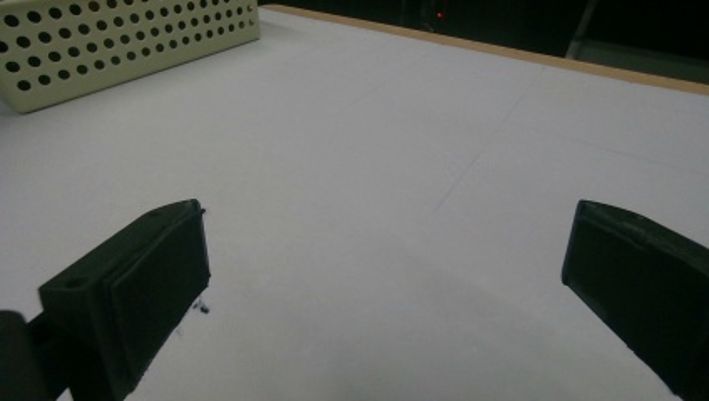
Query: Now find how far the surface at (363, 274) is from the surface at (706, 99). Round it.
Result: 37 cm
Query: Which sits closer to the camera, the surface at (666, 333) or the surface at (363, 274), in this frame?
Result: The surface at (666, 333)
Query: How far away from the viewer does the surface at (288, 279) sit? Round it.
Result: 18 cm
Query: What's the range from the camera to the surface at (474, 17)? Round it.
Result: 163 cm
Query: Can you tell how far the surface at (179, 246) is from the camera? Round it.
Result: 7 cm
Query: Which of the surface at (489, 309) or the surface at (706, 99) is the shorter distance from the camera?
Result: The surface at (489, 309)
